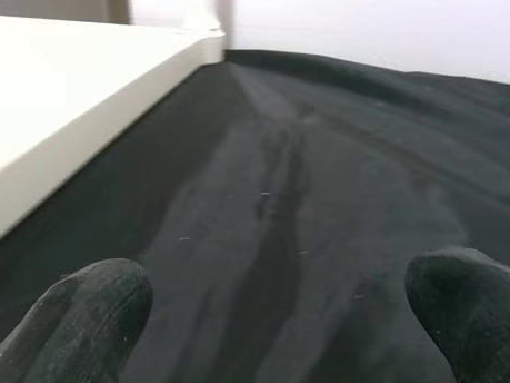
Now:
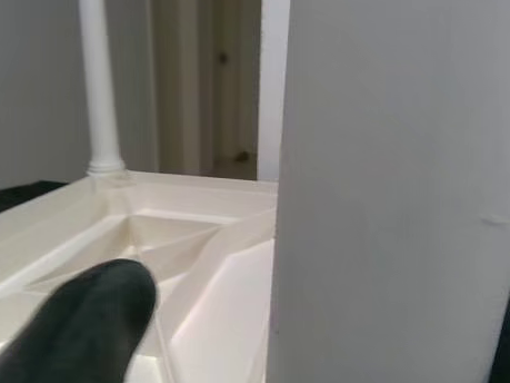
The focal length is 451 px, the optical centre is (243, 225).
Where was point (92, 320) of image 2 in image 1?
on the gripper
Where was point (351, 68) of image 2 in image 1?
out of view
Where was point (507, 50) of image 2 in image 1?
out of view
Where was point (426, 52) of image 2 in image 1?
out of view
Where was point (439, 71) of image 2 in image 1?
out of view
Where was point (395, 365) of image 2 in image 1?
out of view
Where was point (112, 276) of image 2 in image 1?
on the gripper
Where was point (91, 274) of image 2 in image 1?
on the gripper
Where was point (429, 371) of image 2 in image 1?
out of view
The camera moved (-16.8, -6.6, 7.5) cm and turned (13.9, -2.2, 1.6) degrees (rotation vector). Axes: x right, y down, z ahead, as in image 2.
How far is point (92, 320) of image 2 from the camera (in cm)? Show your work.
In image 1: it moves with the camera, so can't triangulate
Depth by eye ≈ 7.1 cm
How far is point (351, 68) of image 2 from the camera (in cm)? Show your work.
In image 1: out of view, so can't triangulate
Depth by eye ≈ 5.7 cm
